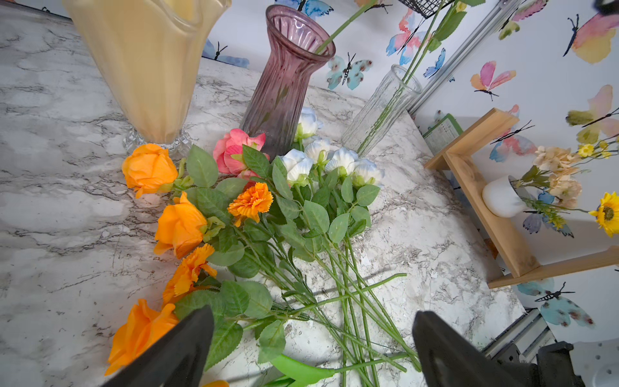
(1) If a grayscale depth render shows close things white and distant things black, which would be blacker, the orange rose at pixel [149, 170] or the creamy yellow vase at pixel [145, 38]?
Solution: The orange rose
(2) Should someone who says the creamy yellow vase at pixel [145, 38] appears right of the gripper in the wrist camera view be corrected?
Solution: Yes
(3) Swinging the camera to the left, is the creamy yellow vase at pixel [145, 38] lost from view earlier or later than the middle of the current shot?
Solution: Later
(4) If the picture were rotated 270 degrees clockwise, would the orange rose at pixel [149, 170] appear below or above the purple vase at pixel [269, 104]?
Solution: Below
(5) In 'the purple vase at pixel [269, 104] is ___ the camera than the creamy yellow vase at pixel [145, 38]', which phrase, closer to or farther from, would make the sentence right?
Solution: Farther from
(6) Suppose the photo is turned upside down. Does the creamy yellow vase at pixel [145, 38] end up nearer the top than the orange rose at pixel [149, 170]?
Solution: No
